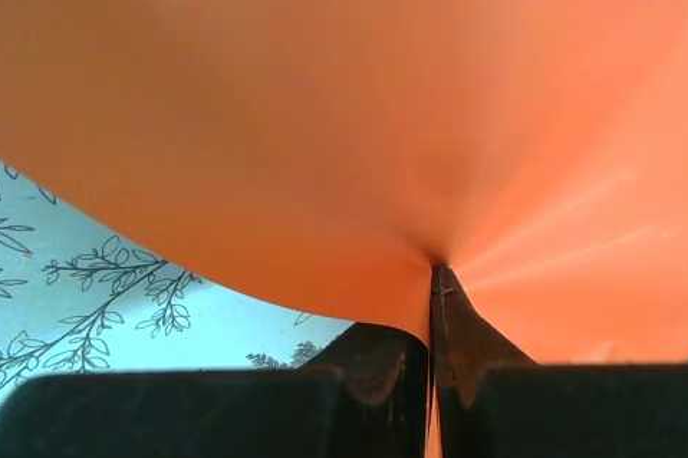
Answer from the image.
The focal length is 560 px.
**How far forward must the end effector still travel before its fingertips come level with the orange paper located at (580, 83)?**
I'd say 0.04 meters.

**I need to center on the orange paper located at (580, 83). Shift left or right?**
Easy: right.

